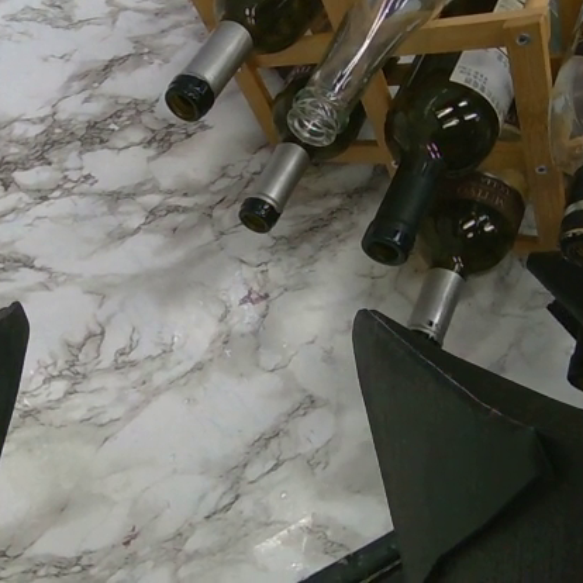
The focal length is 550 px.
How far is the dark wine bottle at pixel (471, 224) from the end effector fingertips?
~0.332 meters
